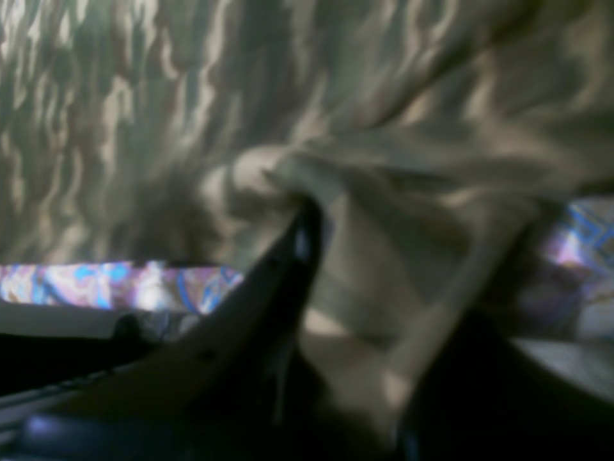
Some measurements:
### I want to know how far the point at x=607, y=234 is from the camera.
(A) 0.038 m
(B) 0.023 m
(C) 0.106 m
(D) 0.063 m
C

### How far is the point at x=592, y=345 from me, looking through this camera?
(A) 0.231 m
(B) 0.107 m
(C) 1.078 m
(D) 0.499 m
B

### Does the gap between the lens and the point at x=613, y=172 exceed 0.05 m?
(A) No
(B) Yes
B

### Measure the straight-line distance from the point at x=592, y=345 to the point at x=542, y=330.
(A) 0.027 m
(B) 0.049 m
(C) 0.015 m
C

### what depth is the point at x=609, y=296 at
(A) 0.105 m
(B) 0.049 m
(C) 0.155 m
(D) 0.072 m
A

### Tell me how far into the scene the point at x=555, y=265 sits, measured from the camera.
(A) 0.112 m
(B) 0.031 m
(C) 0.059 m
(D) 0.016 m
A

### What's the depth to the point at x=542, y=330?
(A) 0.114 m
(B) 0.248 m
A

